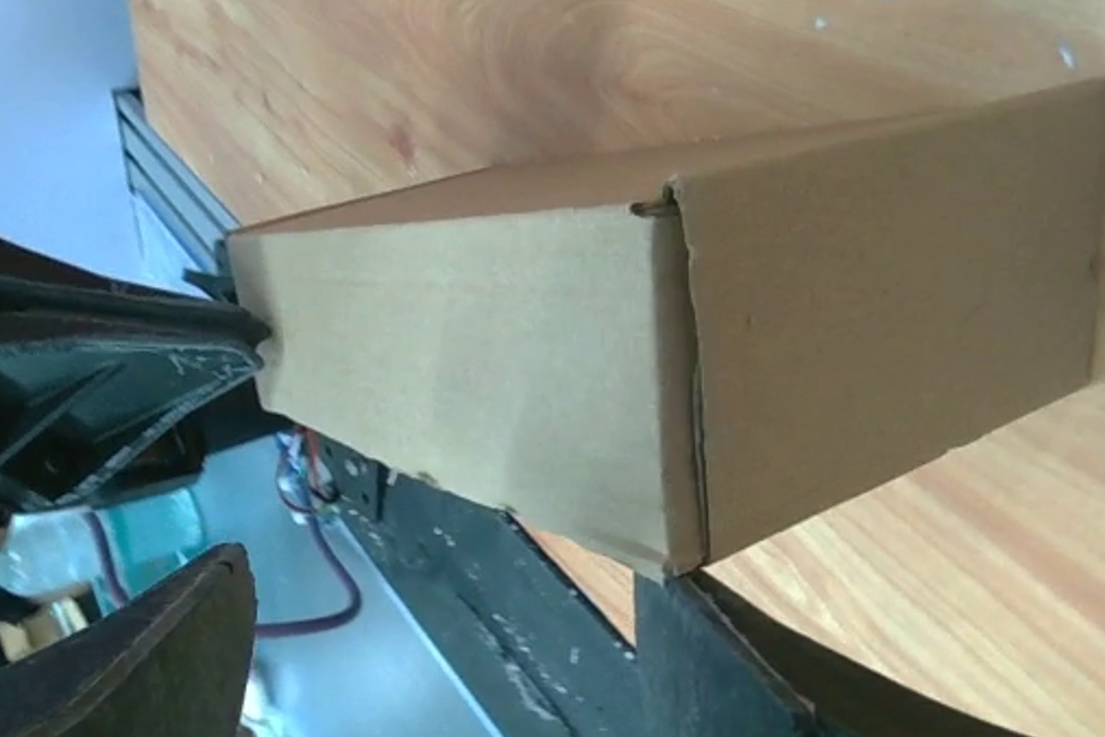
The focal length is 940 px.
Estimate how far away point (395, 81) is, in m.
0.333
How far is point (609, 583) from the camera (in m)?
0.320
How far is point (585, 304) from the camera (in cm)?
12.7
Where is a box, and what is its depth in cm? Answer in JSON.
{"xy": [652, 341], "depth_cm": 11.6}
